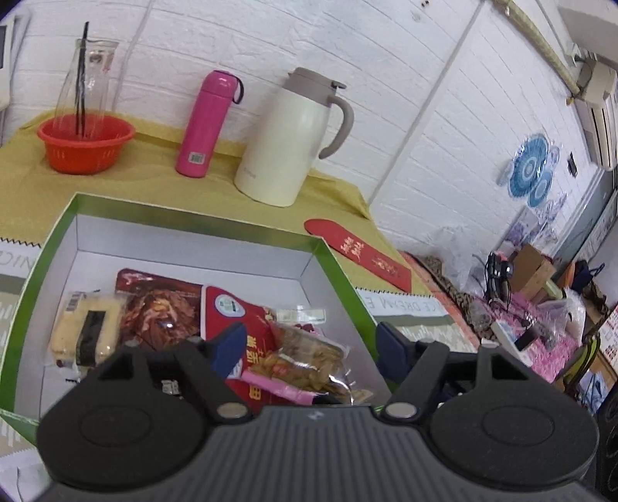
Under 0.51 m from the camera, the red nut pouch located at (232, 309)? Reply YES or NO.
YES

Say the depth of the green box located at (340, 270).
~0.302 m

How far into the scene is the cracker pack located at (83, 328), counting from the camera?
~0.153 m

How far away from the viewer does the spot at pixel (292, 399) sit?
~0.166 m

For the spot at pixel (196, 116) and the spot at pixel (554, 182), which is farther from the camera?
the spot at pixel (554, 182)

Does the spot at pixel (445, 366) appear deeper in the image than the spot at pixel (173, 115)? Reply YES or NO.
NO

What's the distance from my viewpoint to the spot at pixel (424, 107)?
~0.631 m

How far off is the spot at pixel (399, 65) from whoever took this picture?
~0.541 m

